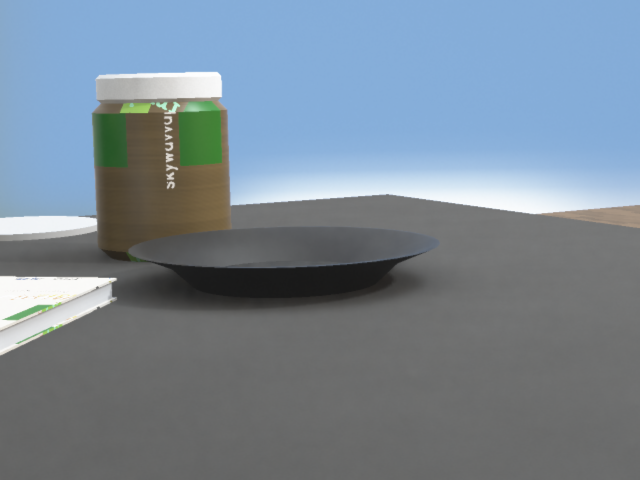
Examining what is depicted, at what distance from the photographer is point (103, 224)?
2.099 ft

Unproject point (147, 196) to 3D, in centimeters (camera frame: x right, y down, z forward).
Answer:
(-8.9, -2.3, 62.3)

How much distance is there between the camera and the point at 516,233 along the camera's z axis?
718 millimetres

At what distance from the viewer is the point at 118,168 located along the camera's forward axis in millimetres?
626

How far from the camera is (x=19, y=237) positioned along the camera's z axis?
738 mm

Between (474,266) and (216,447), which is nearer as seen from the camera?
(216,447)

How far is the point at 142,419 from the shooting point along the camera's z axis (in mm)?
332

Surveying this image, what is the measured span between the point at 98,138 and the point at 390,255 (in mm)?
175

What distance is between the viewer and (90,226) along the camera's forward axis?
77.1 centimetres

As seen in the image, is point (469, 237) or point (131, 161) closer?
point (131, 161)

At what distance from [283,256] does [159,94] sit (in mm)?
107

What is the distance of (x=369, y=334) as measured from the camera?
43.8 centimetres

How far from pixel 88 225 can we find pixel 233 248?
0.669 ft

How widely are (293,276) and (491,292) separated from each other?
0.087m

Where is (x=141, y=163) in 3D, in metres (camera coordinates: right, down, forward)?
(-0.092, -0.039, 0.621)

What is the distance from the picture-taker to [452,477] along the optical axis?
0.910 ft

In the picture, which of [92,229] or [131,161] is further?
[92,229]
